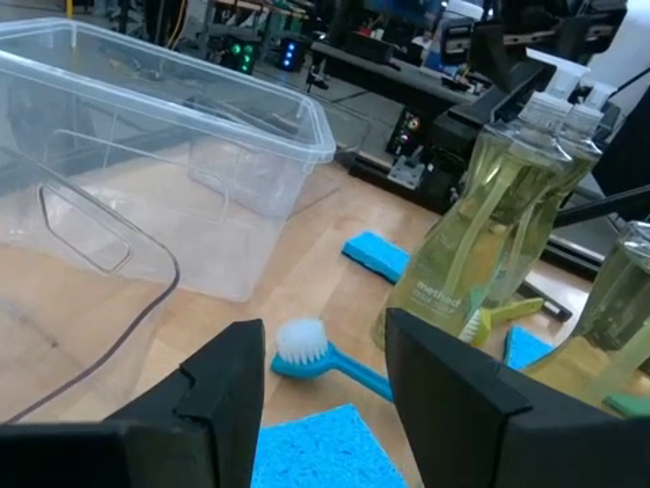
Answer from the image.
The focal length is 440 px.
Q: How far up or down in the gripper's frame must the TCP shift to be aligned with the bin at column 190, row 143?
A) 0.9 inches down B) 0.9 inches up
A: B) 0.9 inches up
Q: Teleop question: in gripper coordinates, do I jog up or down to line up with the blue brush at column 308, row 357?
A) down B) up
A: A) down
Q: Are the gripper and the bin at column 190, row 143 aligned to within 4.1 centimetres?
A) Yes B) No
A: B) No
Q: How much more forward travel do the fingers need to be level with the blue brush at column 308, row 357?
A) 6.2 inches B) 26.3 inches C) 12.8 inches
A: A) 6.2 inches
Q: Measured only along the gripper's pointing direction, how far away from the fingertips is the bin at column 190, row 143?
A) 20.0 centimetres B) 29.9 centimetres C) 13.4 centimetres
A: A) 20.0 centimetres
